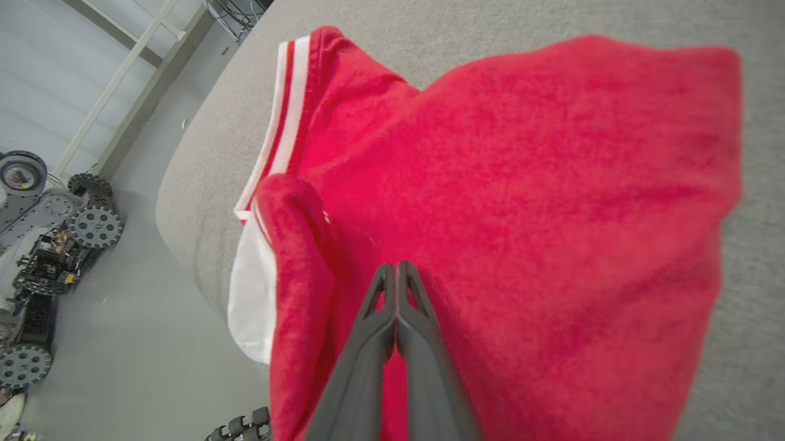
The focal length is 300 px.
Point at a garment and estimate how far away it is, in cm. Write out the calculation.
Pixel: (521, 201)
Edge pixels: (257, 233), (720, 236)
Apparent span = sqrt((720 - 257)**2 + (236 - 233)**2) = 463 px
Physical span ~ 14.9 cm
Distance from the camera = focal length * physical span / apparent span = 300 * 14.9 / 463 = 9.7 cm
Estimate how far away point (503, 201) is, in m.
0.105
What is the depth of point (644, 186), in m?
0.087
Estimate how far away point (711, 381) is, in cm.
8.2
